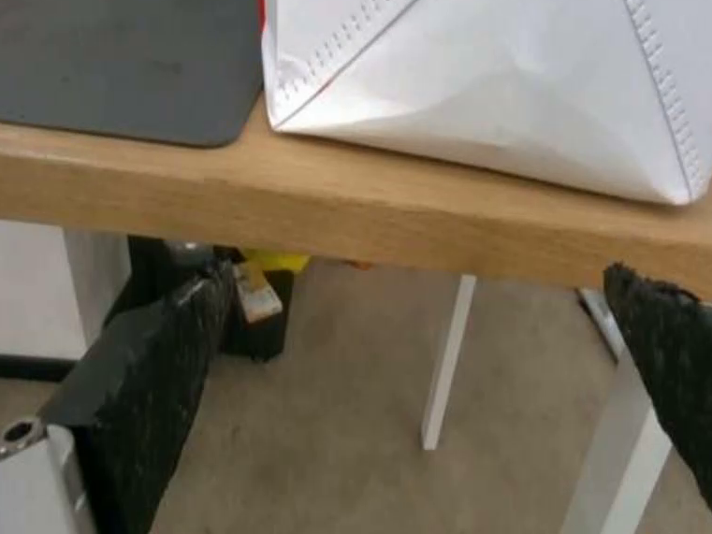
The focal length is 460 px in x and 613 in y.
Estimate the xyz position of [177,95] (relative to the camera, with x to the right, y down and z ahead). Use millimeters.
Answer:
(-87, -63, 230)

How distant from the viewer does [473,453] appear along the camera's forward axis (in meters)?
1.150

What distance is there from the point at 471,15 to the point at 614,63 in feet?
0.193

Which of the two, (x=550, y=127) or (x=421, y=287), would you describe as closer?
(x=550, y=127)

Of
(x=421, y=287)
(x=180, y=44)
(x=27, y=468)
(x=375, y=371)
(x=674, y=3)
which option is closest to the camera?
(x=27, y=468)

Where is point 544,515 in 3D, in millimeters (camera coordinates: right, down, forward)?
(456, 451, 1063)

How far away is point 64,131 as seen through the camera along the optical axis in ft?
0.627

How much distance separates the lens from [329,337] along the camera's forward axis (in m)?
1.355

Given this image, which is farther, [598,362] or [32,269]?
[598,362]

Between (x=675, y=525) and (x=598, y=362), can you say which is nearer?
(x=675, y=525)

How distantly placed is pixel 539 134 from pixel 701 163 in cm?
7.4

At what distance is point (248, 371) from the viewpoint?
1.228 metres

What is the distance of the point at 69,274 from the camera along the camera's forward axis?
106.1cm

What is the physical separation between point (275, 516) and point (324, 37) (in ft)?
3.110

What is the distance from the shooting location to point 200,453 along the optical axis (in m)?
1.066

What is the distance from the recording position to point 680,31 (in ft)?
0.560

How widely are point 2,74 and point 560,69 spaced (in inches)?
9.70

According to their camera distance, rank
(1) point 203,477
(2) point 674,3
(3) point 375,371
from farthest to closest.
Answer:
(3) point 375,371 > (1) point 203,477 > (2) point 674,3

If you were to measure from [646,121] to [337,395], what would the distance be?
1089mm

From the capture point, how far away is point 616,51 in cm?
17.4

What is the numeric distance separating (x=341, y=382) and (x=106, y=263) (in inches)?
25.26

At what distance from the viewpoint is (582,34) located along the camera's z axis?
6.81 inches

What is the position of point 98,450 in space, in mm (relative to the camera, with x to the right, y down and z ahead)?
(-41, 22, 75)
